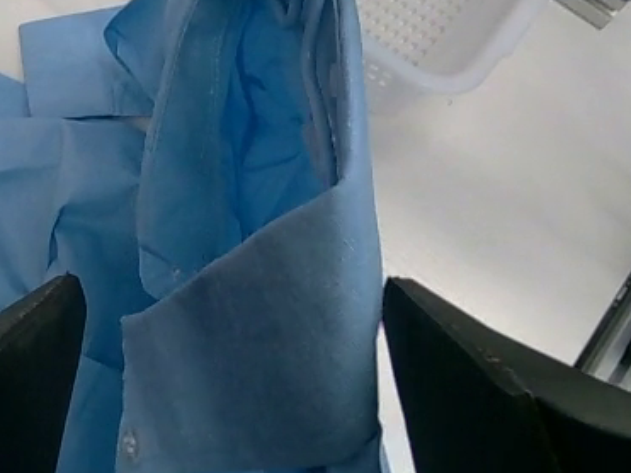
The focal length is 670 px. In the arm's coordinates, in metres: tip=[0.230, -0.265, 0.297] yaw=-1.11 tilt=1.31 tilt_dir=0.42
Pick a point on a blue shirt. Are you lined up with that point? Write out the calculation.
Blue shirt: pixel (176, 159)
Going straight down, the gripper lands at: (235, 298)
Gap right in the image ≈ -0.014 m
Gap up in the image ≈ 0.043 m
Image right, in the arm's axes = (cos(yaw), sin(yaw)) = (cos(-1.11), sin(-1.11)) = (0.445, -0.896)
Image up, in the arm's axes = (-sin(yaw), cos(yaw)) = (0.896, 0.445)
Move = gap right * image right + gap up * image up = -0.014 * (0.445, -0.896) + 0.043 * (0.896, 0.445) = (0.032, 0.032) m
New position = tip + move = (0.230, -0.265) + (0.032, 0.032) = (0.262, -0.233) m
Distance to move = sqrt(0.032^2 + 0.032^2) = 0.045 m
Lined up (within 0.02 m)? 0.045 >= 0.02, so no
